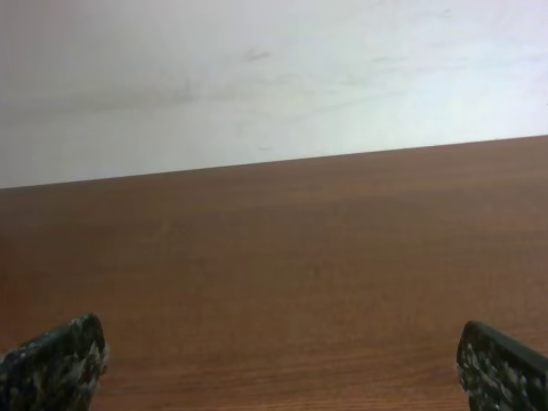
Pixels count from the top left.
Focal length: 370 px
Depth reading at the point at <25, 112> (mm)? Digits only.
609
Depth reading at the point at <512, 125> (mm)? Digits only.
583
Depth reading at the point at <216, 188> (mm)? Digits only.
567
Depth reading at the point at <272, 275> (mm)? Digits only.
376
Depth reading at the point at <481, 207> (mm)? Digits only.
433
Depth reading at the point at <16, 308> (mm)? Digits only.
383
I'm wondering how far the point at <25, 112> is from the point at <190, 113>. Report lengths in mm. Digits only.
267
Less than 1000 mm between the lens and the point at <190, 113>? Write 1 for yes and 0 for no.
1
